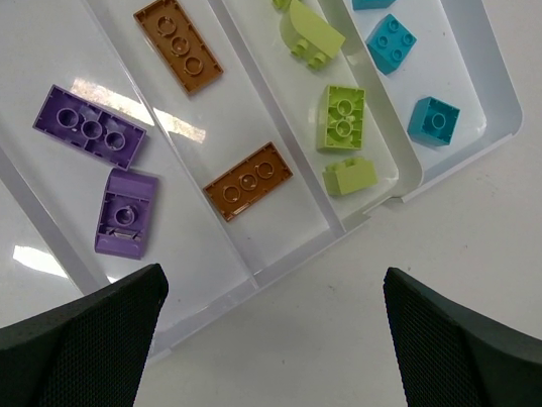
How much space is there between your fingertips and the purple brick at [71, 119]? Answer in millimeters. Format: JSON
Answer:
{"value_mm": 200}
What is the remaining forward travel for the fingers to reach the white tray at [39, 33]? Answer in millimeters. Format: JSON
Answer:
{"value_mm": 189}
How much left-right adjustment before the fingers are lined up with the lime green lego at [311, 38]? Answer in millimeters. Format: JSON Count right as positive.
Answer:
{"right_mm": 20}
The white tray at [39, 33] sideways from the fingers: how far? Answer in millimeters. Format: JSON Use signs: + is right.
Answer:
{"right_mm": -168}
